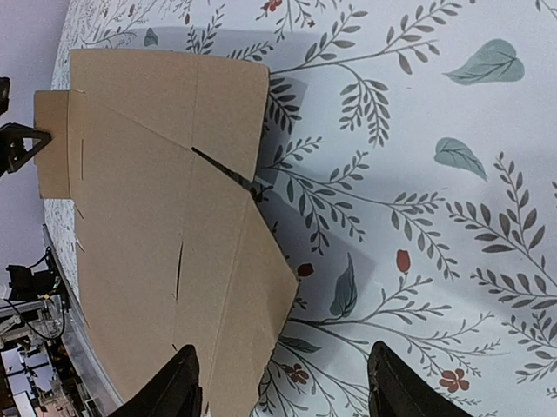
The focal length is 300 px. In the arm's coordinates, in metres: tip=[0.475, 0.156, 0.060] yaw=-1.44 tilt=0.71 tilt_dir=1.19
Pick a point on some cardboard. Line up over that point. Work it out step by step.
Cardboard: pixel (183, 265)
Going straight down, the gripper lands at: (347, 306)
Error right in the picture ~ -0.121 m
Error up in the picture ~ 0.002 m
Picture right, in the arm's axes = (cos(yaw), sin(yaw)) = (cos(-1.44), sin(-1.44)) = (0.130, -0.991)
Picture up, in the arm's axes = (-sin(yaw), cos(yaw)) = (0.991, 0.130)
Move = error right * picture right + error up * picture up = -0.121 * (0.130, -0.991) + 0.002 * (0.991, 0.130) = (-0.014, 0.120) m
Goal = tip + move = (0.475, 0.156) + (-0.014, 0.120) = (0.461, 0.276) m
Distance to move = sqrt((-0.014)**2 + 0.120**2) = 0.121 m
Lined up before moving (within 0.02 m)? 0.121 >= 0.02, so no
